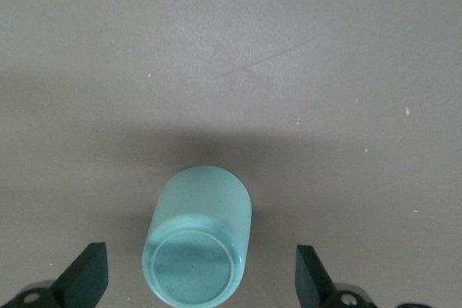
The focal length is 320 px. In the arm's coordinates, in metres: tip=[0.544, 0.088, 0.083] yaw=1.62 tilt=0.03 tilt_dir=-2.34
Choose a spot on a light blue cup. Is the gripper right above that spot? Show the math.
Light blue cup: pixel (195, 250)
Spot straight below the gripper: (205, 250)
Offset right in the image ≈ -0.006 m
Offset up in the image ≈ 0.000 m
Image right, in the arm's axes = (cos(yaw), sin(yaw)) = (cos(1.62), sin(1.62)) = (-0.049, 0.999)
Image up, in the arm's axes = (-sin(yaw), cos(yaw)) = (-0.999, -0.049)
Move = offset right × image right + offset up × image up = -0.006 × (-0.049, 0.999) + 0.000 × (-0.999, -0.049) = (0.000, -0.006) m
Target = tip + move = (0.544, 0.088) + (0.000, -0.006) = (0.544, 0.082) m
Length of the move = √(0.000² + (-0.006)²) = 0.006 m
Lined up (within 0.02 m)? 0.006 < 0.02, so yes
